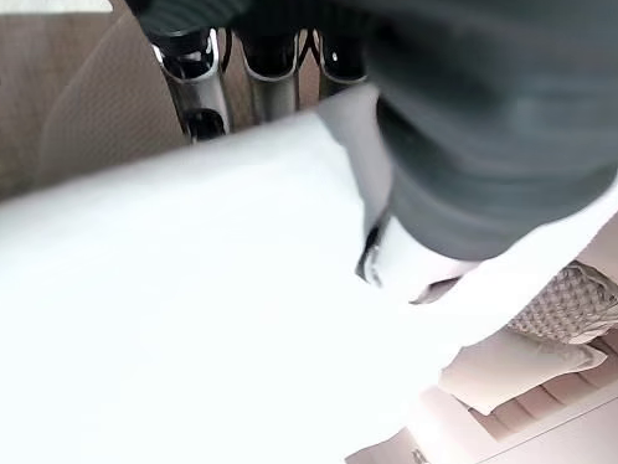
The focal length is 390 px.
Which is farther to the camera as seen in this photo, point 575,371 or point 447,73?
point 575,371

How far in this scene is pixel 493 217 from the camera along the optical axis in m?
0.099

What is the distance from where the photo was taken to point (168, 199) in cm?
11.6

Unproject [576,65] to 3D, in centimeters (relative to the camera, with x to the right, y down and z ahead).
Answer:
(4.3, -2.7, 6.7)

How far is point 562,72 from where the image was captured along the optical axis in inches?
2.68

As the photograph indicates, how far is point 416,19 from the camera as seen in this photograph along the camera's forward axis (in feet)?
0.243

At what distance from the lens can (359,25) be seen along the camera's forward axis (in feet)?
0.355

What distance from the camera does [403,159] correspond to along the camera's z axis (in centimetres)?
9.8

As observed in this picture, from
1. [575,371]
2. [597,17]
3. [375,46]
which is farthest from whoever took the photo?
[575,371]

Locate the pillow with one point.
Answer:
(129, 338)

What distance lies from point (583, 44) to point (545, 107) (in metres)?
0.011

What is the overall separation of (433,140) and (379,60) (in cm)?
2.1

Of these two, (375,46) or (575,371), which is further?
(575,371)

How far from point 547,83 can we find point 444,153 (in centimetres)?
2.3

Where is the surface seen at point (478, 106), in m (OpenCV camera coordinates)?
(0.032, -0.024, 0.076)

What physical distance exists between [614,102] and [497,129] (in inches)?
0.73

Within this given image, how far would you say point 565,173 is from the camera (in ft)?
0.284

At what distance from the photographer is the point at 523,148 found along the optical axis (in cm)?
7.9
